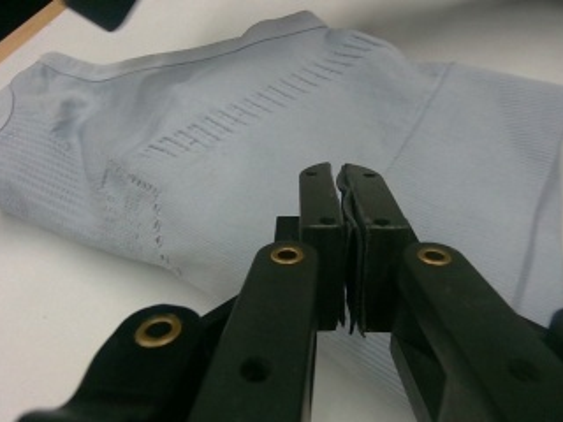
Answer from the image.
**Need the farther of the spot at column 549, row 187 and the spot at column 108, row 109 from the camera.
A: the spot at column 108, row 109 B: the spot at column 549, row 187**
A

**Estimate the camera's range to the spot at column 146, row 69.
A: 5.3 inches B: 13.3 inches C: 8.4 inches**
C

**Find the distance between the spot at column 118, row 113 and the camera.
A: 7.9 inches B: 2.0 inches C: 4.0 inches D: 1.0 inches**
A

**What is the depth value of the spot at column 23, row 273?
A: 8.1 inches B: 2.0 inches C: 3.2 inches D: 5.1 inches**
A

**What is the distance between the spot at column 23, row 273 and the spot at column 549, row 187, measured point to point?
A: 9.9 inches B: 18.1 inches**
A

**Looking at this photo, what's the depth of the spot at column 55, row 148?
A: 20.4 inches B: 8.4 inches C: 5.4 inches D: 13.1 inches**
B

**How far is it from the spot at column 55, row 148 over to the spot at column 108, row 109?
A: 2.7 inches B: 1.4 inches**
B

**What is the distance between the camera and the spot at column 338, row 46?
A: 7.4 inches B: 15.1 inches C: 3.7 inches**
A

